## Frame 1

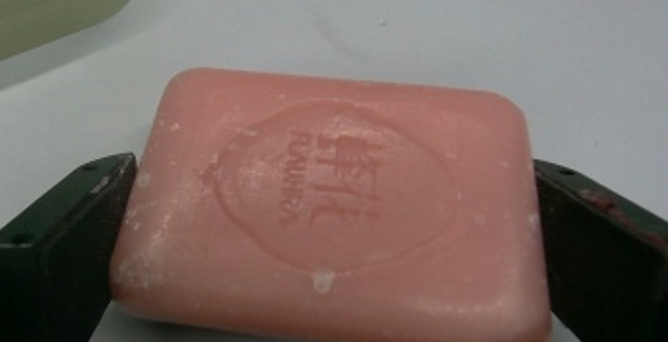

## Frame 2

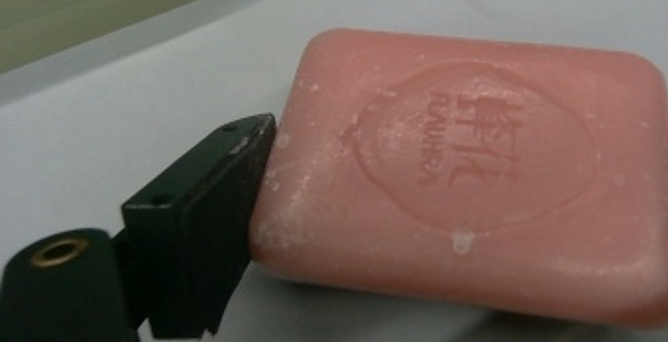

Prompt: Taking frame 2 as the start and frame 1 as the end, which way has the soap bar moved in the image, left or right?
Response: left

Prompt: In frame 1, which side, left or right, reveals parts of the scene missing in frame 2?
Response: right

